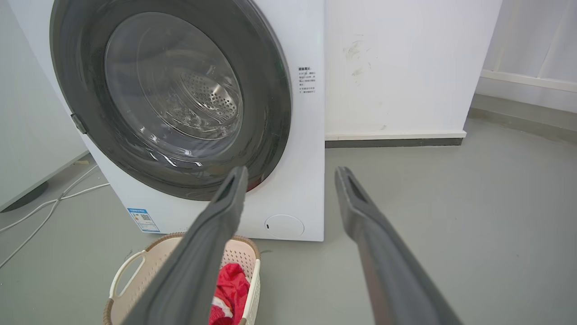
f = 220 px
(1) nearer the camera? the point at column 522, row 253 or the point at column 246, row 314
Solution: I'd say the point at column 246, row 314.
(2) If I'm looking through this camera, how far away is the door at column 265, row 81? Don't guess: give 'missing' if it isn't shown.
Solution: 37.4 cm, roughly.
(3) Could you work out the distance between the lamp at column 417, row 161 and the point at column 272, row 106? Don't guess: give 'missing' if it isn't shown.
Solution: missing
